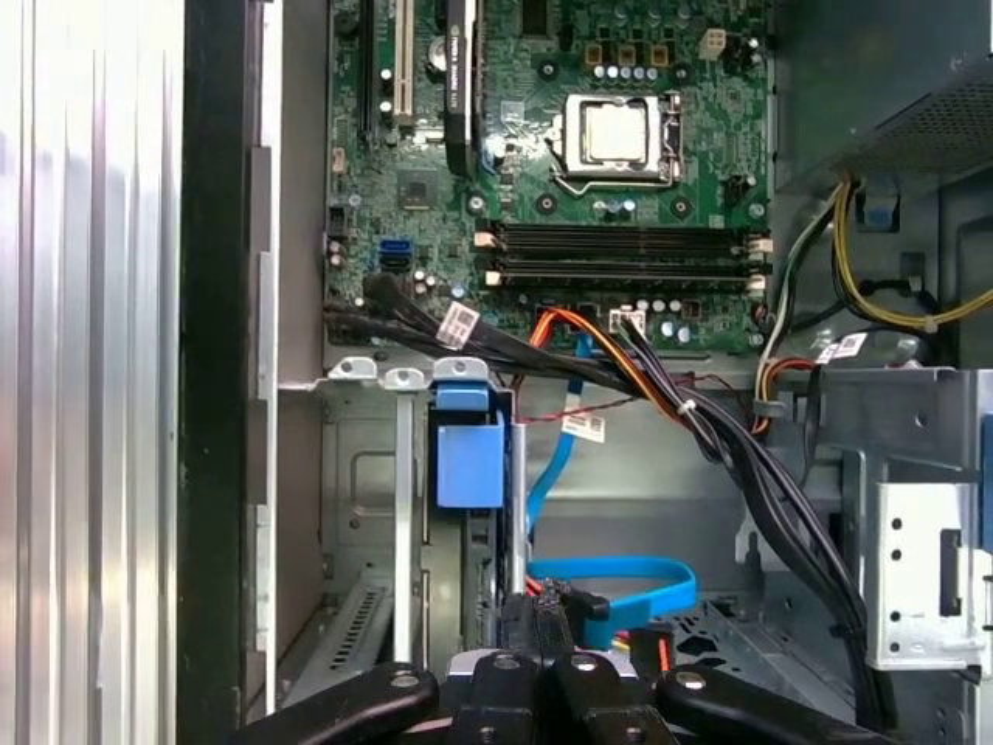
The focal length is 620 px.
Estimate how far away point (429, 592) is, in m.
0.202
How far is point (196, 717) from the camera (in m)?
0.177
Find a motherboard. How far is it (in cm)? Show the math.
Pixel: (536, 154)
Endpoints: (329, 176), (765, 176)
Span in pixels = 765 - 329 = 436 px
Physical span ≈ 24.2 cm
Distance from the camera = focal length * physical span / span in pixels = 620 * 24.2 / 436 = 34.4 cm
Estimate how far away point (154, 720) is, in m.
0.349
